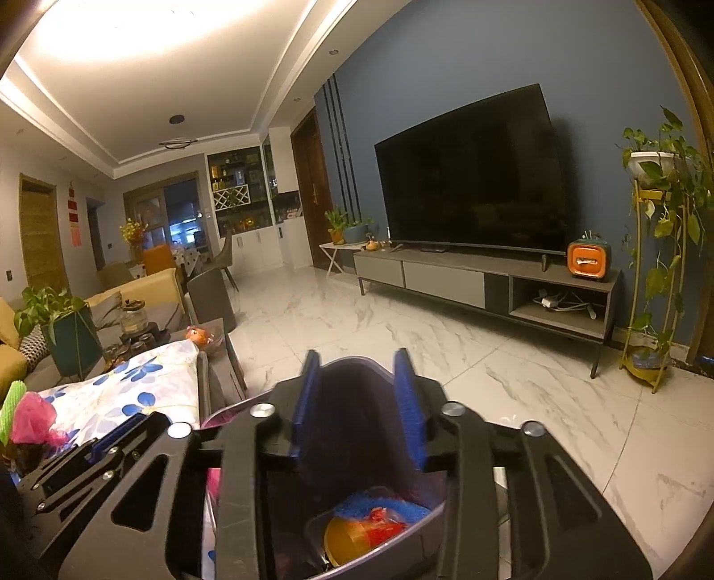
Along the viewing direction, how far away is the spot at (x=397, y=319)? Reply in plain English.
The spot at (x=397, y=319) appears at a camera distance of 1.82m.
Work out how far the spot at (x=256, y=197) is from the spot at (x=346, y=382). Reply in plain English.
Measured in 3D, the distance from the spot at (x=256, y=197) to the spot at (x=346, y=382) is 4.96m.
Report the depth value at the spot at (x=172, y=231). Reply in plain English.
The spot at (x=172, y=231) is at a depth of 4.06m.
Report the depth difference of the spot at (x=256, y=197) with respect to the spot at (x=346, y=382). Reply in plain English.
The depth offset of the spot at (x=256, y=197) relative to the spot at (x=346, y=382) is 4.23m.
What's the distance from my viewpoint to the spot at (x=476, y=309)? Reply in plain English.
Measured from the camera, the spot at (x=476, y=309) is 1.35m away.
